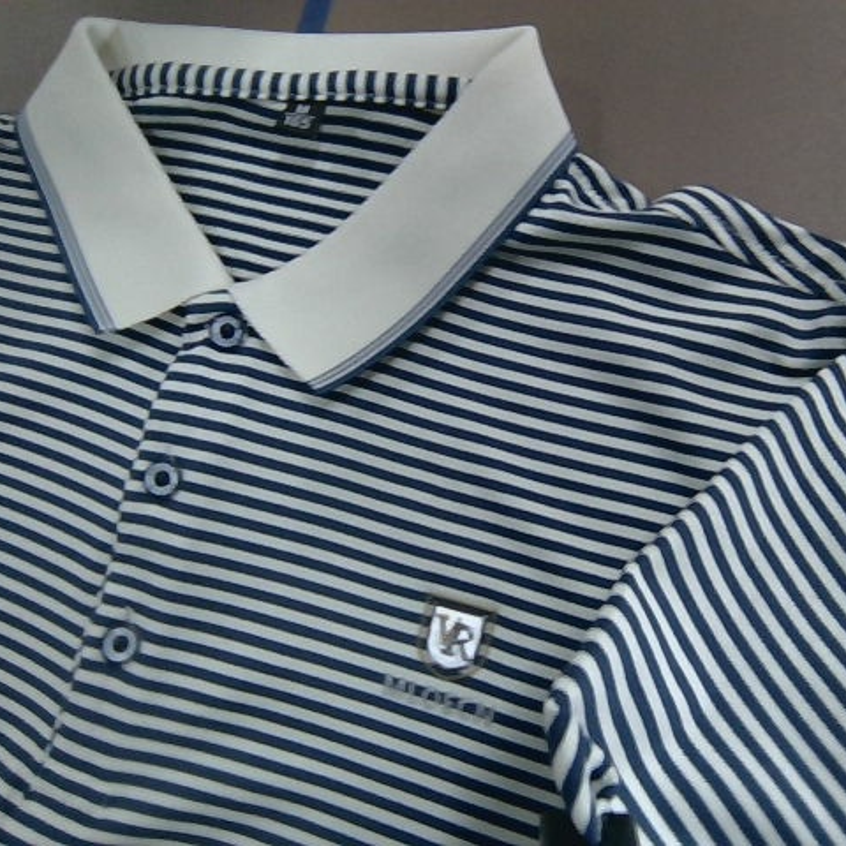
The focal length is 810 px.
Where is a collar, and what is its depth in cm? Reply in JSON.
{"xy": [333, 307], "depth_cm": 25.3}
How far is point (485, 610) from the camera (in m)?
0.23
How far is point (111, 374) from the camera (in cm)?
26.1
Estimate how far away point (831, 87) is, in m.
0.26
